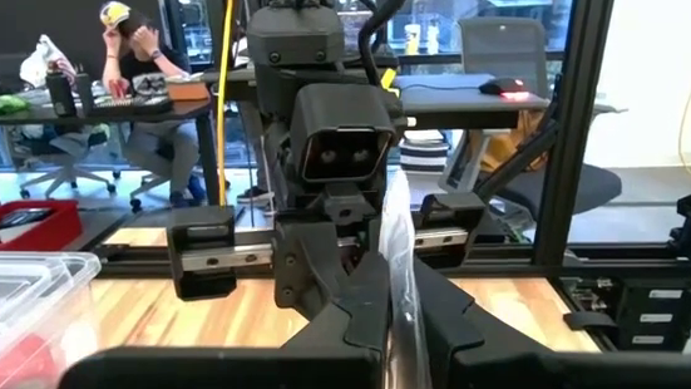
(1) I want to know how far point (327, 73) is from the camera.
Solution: That's 0.250 m.
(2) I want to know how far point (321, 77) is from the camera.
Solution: That's 0.248 m.
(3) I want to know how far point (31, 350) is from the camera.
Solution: That's 0.333 m.
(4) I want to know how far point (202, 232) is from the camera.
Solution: That's 0.203 m.
